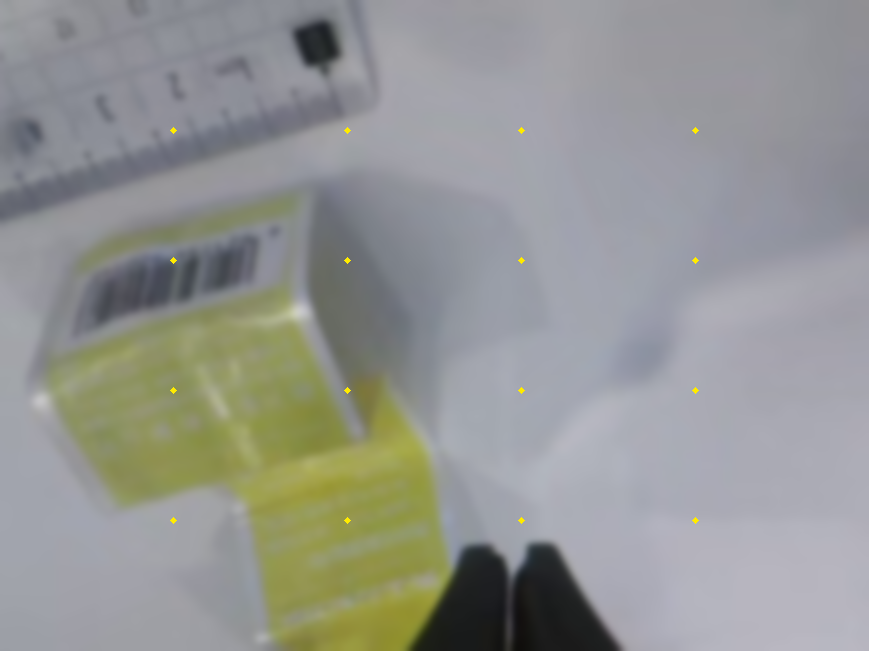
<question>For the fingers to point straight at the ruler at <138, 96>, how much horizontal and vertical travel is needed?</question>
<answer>4.9 centimetres to the left / 6.1 centimetres up.</answer>
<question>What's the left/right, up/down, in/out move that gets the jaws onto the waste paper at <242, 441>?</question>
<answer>3.3 centimetres to the left / 2.1 centimetres up / 0.0 centimetres back.</answer>
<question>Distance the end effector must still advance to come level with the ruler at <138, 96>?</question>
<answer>2.7 centimetres.</answer>
